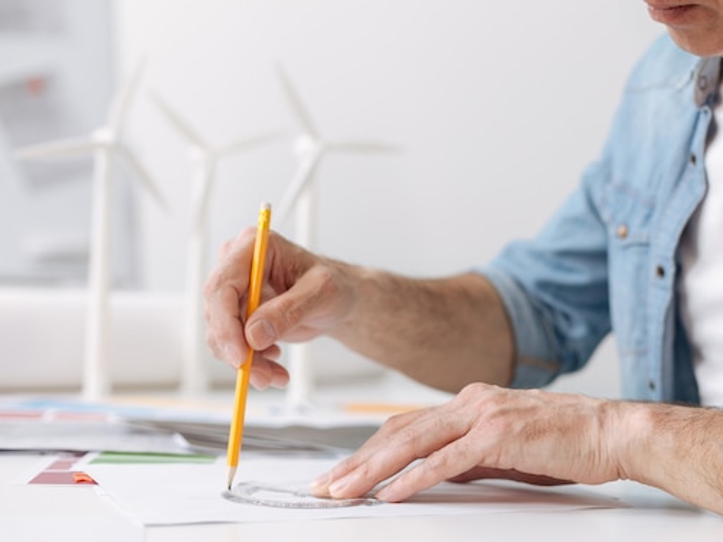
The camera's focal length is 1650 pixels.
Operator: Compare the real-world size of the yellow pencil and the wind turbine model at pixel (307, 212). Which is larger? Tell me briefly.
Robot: The wind turbine model.
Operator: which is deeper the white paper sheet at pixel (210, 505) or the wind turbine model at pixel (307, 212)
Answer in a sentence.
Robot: The more distant is the wind turbine model.
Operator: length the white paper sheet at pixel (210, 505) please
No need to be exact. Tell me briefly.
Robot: Somewhere around 12 inches.
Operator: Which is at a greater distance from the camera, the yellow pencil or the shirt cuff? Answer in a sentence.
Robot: The shirt cuff sits farther back.
